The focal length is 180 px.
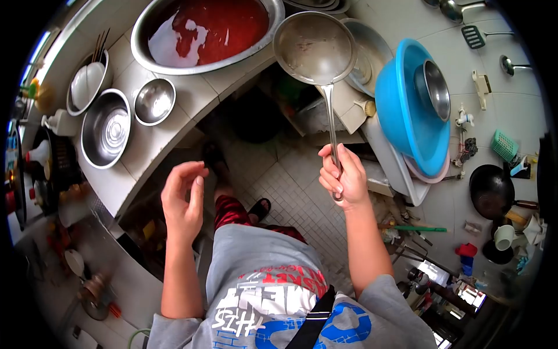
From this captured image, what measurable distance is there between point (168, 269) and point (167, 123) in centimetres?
36.4

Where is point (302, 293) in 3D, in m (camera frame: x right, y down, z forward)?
(0.043, 0.213, 0.279)

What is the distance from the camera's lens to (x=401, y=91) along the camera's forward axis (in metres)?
0.292

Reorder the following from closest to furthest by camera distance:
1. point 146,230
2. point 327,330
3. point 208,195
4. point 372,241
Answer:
point 327,330, point 372,241, point 146,230, point 208,195

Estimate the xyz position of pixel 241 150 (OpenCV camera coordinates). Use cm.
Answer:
(-24.1, -17.8, 113.3)

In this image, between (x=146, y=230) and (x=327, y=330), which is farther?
(x=146, y=230)

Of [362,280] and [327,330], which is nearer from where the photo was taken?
[327,330]

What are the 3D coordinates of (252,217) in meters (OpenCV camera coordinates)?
(-0.174, 0.262, 1.151)

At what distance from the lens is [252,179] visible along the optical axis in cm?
120.1

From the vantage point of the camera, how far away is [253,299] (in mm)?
263

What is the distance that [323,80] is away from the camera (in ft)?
0.861

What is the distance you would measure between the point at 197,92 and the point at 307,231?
125.1 centimetres

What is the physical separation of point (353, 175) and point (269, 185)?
0.985 metres

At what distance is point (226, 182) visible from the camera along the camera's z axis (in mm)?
1143

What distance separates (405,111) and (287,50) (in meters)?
0.280

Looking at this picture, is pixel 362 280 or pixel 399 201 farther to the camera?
pixel 399 201

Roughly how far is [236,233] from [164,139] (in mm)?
349

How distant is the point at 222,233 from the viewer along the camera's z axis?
53.6cm

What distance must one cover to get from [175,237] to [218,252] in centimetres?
27.0

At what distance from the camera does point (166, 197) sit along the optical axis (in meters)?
0.233

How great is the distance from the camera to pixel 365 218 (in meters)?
0.310

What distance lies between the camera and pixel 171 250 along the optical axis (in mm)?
242

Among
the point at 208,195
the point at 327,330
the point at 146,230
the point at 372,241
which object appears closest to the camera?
the point at 327,330
